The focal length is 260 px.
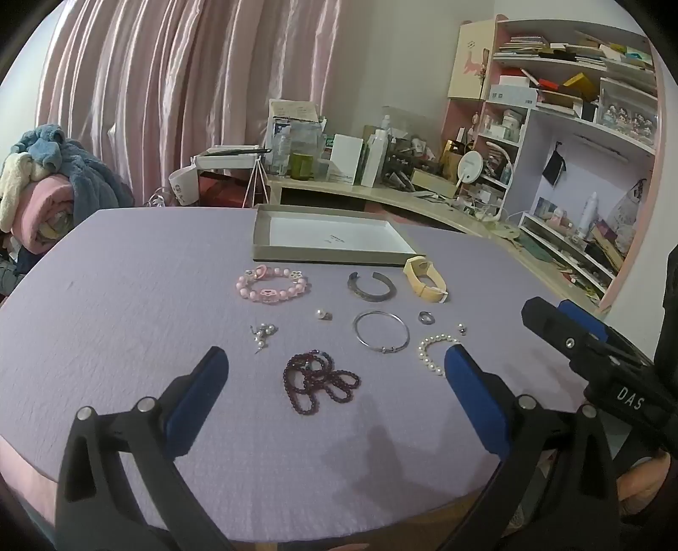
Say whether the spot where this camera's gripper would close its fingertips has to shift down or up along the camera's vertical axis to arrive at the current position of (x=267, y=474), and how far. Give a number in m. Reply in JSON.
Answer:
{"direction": "down", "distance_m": 0.113}

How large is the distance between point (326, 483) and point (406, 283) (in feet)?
1.05

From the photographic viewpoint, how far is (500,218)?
37.22 inches

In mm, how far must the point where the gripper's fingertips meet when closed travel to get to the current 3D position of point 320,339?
153

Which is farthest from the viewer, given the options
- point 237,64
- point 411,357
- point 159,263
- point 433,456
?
point 237,64

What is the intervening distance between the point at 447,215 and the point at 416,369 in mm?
789

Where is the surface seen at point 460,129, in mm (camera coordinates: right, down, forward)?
(720, -866, 1224)

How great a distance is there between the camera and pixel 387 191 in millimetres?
1028

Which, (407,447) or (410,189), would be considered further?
(410,189)

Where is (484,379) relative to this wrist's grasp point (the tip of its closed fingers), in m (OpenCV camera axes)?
(0.054, 0.003, -0.051)

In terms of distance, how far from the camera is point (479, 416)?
7.4cm

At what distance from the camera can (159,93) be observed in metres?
0.71

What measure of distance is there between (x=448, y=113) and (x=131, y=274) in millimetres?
1580

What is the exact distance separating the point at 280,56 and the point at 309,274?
1.11m

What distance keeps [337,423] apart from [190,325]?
186 millimetres

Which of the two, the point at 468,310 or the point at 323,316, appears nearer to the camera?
the point at 323,316

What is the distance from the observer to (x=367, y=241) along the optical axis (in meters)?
0.51

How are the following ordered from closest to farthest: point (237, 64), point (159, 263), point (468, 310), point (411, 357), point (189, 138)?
point (411, 357)
point (159, 263)
point (468, 310)
point (237, 64)
point (189, 138)

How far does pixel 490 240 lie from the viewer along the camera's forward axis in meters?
0.73

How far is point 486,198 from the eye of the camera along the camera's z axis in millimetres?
1059

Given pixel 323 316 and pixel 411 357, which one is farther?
pixel 323 316

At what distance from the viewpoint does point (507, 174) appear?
0.89 m

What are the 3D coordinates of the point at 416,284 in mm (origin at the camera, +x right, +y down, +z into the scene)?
(119, 12, 385)

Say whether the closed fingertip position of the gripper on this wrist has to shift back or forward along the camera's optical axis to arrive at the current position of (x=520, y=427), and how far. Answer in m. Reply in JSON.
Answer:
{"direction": "back", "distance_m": 0.075}

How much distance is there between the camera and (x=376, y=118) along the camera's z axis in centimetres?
113.6

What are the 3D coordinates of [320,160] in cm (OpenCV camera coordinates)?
(-6.4, -43.7, 90.9)

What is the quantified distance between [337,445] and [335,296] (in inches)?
7.95
